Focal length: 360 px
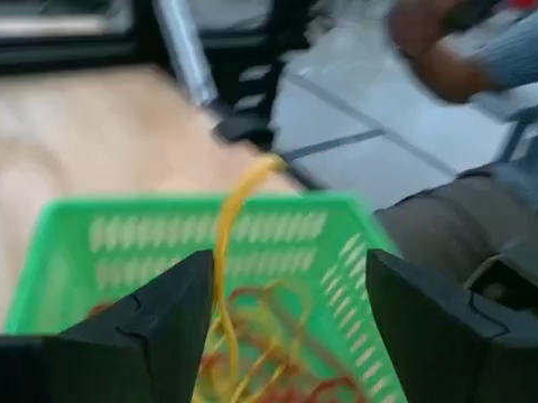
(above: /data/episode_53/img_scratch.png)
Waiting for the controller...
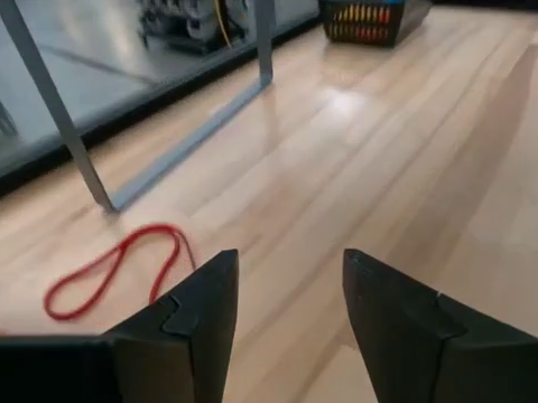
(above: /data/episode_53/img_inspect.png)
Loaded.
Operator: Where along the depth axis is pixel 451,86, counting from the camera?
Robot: around 13.6 inches
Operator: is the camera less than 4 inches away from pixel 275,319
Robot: nope
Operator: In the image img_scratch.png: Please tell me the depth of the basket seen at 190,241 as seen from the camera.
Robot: around 7.3 inches
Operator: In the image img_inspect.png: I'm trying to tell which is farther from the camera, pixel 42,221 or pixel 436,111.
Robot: pixel 436,111
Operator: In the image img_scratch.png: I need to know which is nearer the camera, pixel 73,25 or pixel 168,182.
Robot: pixel 168,182
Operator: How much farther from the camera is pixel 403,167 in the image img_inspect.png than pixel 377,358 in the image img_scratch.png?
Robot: 3.5 inches
